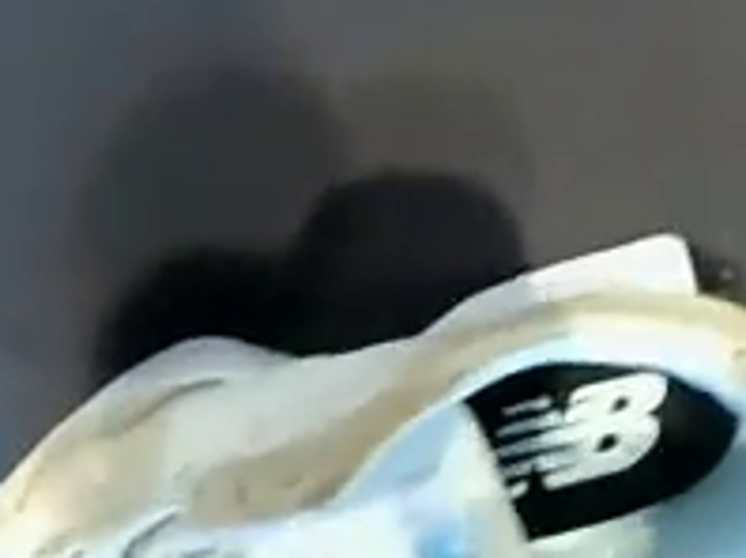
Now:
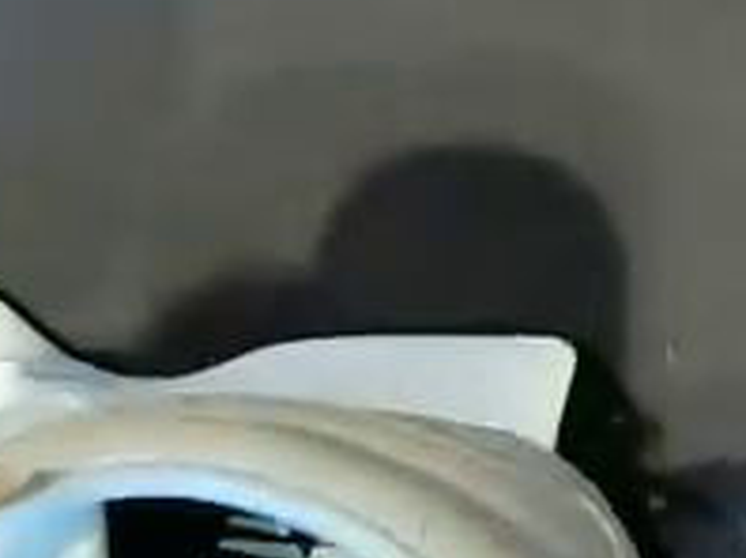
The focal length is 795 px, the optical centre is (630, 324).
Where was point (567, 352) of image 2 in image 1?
[677, 240]
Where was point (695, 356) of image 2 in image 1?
out of view
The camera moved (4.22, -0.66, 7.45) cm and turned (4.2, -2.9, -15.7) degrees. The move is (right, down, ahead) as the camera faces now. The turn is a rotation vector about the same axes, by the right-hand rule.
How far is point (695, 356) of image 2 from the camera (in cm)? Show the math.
Match in image 1: out of view, so can't triangulate
Estimated depth ≈ 18.7 cm
